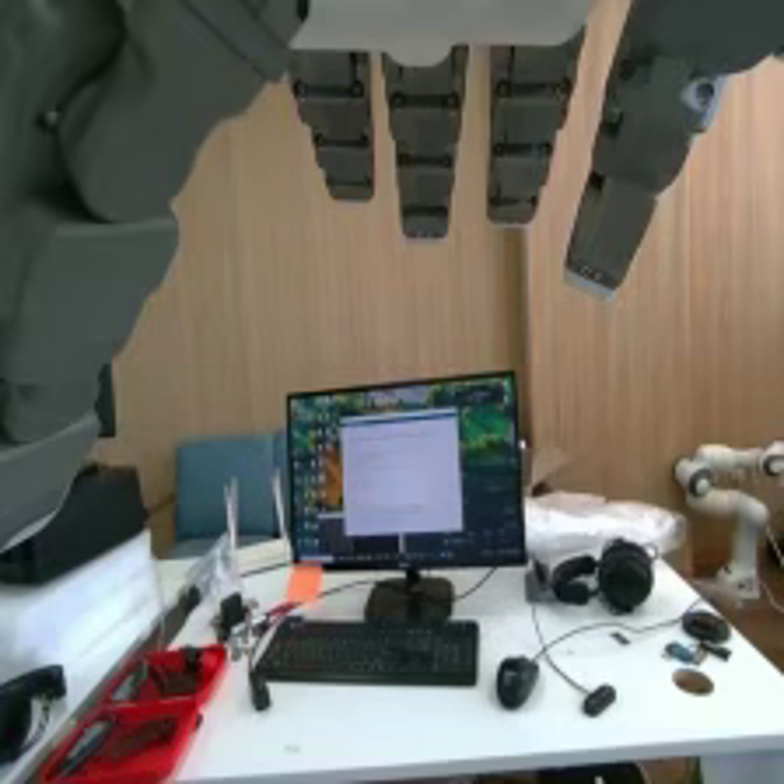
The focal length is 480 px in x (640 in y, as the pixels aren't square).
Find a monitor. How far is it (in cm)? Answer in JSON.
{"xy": [411, 477], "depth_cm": 109.7}
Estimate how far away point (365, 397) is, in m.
1.127
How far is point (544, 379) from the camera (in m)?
2.550
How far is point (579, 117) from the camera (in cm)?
247.1
